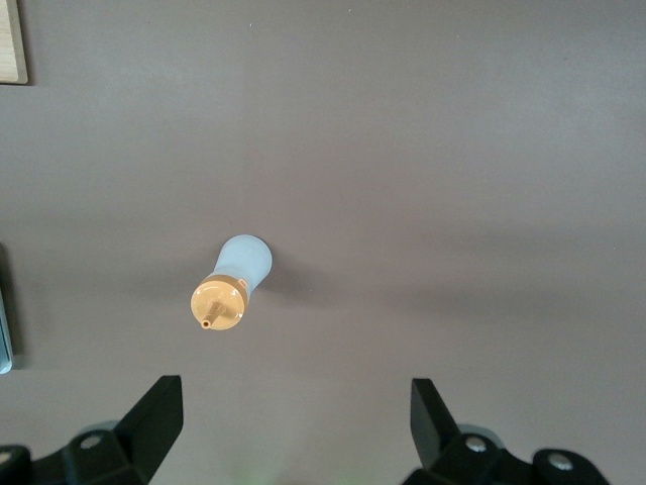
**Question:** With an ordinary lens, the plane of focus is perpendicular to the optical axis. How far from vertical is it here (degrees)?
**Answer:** 75°

